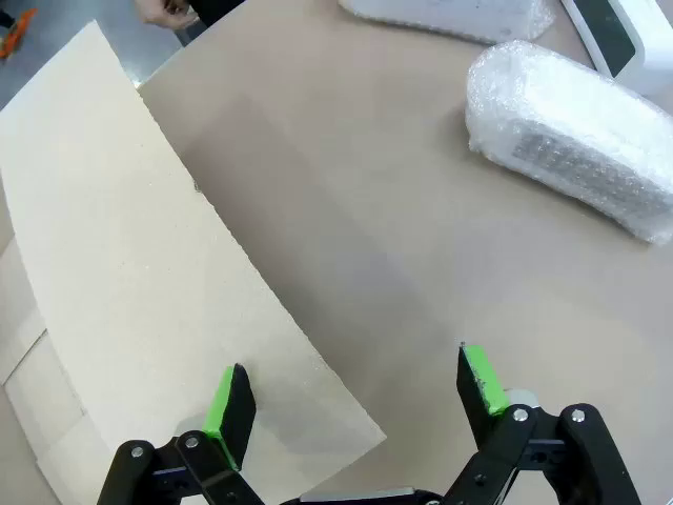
Tell me if pixel column 525, row 48 is nearer to the camera than 120 mm.
nope

From this vantage point, how far off is pixel column 270, row 280?
259 mm

I want to know how far pixel column 477, row 337 is from the camera.
230 mm

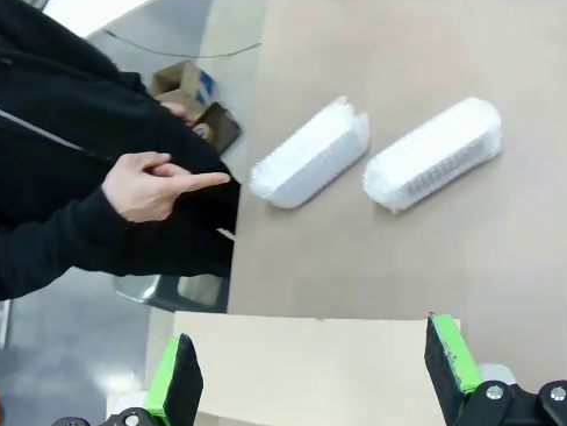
Tell me if pixel column 4, row 83 is nearer to the camera than 800 mm.
yep

From this vantage point, how far off is pixel column 255, row 45?
2096 mm

I want to know how far pixel column 37, row 369 is from the camera.
2323 mm

